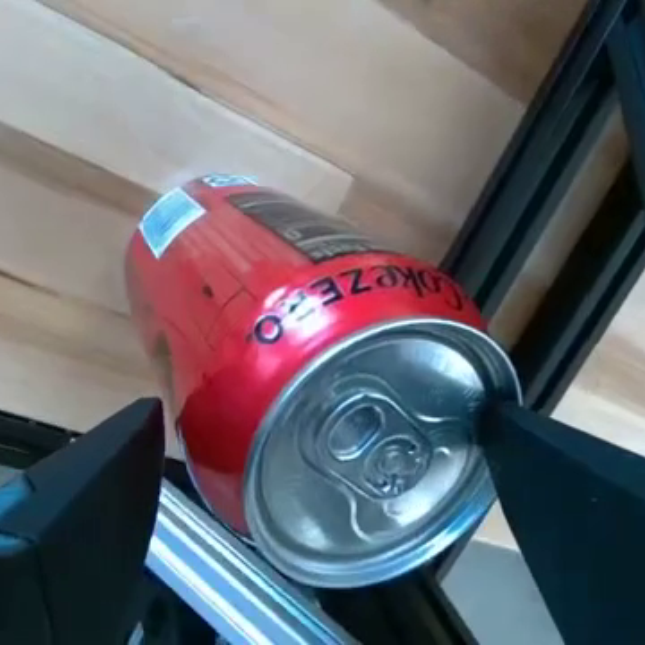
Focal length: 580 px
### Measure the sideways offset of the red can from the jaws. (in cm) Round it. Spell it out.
left one centimetre

